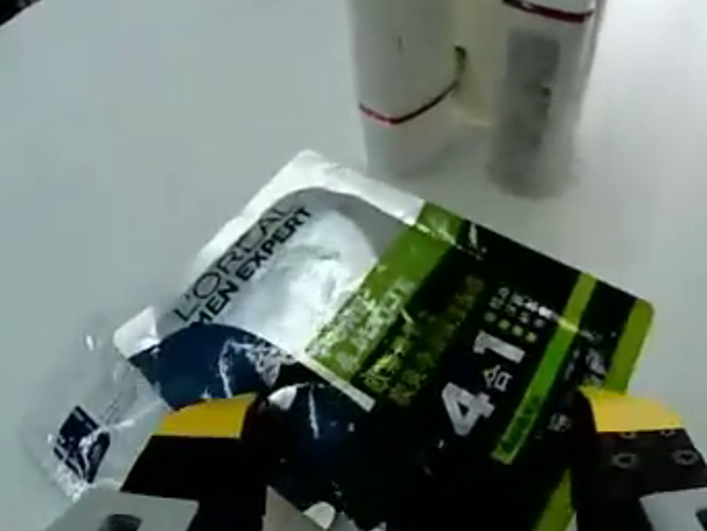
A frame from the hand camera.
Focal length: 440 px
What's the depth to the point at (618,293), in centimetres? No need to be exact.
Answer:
Approx. 14 centimetres
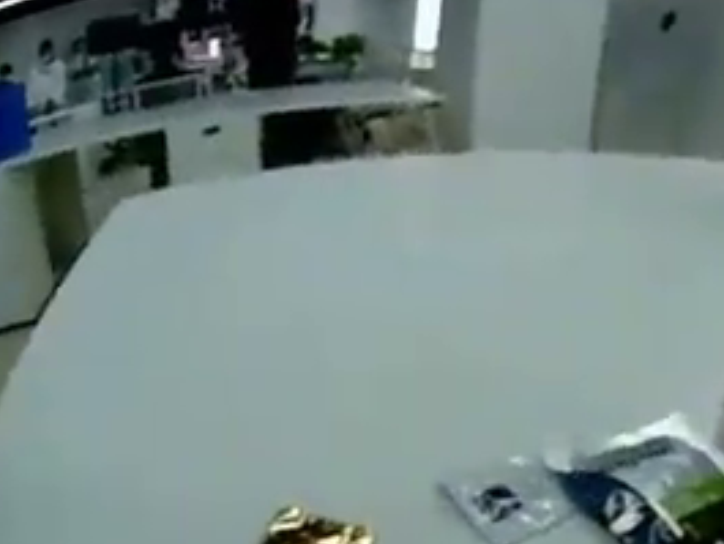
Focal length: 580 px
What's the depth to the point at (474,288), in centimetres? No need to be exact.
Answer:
Approx. 58 centimetres
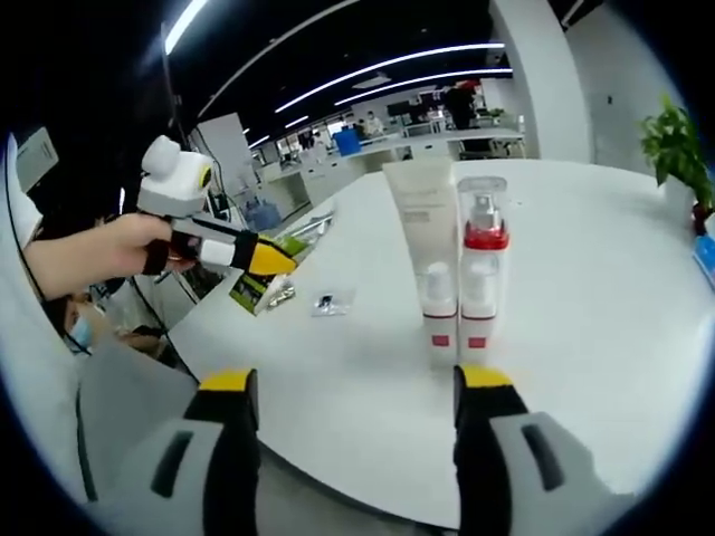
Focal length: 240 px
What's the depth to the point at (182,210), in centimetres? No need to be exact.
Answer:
Approx. 17 centimetres
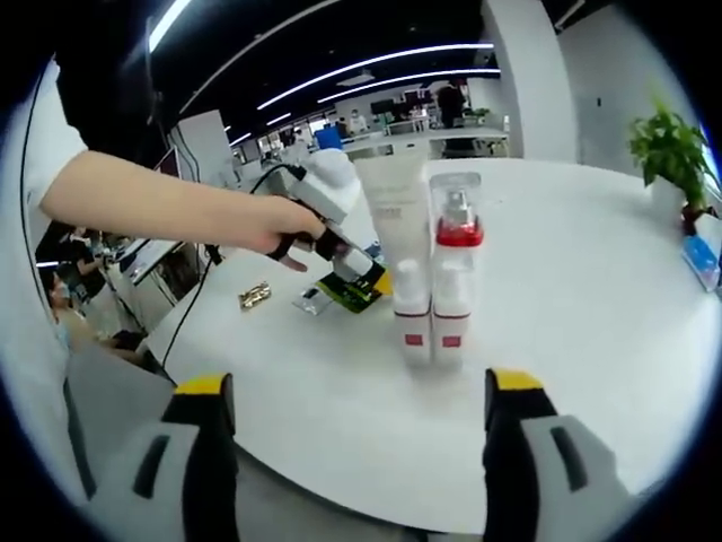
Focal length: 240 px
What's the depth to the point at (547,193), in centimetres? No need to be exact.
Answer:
Approx. 46 centimetres
